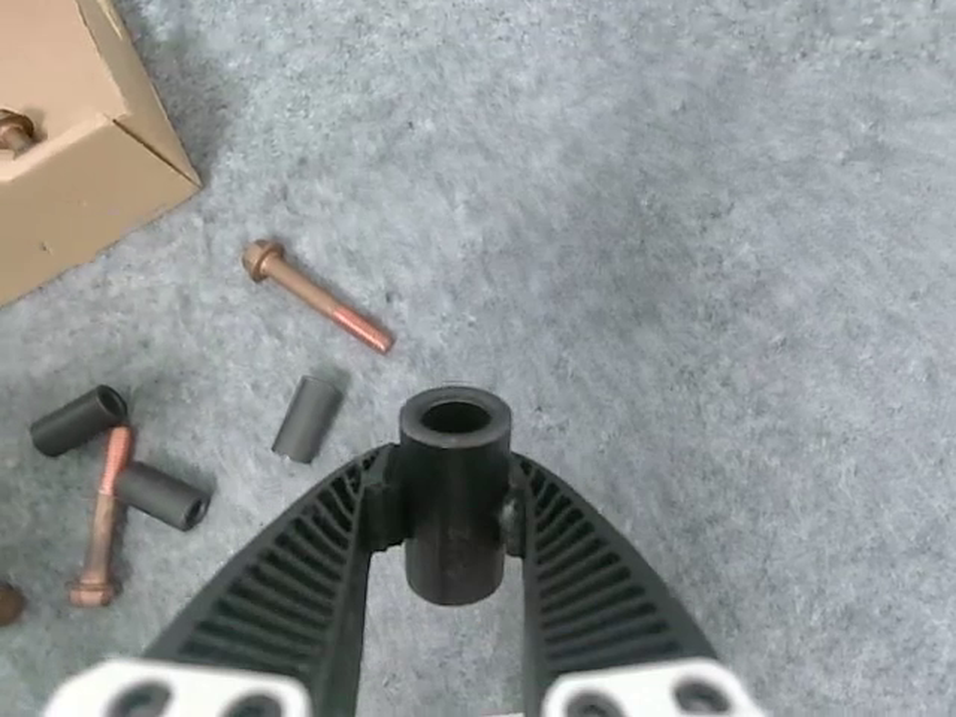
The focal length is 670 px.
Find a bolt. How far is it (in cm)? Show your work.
Location: (94, 590)
Endpoints: (91, 605), (108, 439)
Size in pixels = sqrt((108 - 91)^2 + (605 - 439)^2) = 167 px
Physical size: about 7.0 cm
Depth = focal length * physical size / size in pixels = 670 * 7.0 / 167 = 28.1 cm
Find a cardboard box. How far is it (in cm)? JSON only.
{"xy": [108, 168], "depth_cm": 26.8}
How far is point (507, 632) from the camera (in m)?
0.27
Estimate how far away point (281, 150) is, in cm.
31.7
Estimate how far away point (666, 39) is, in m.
0.31
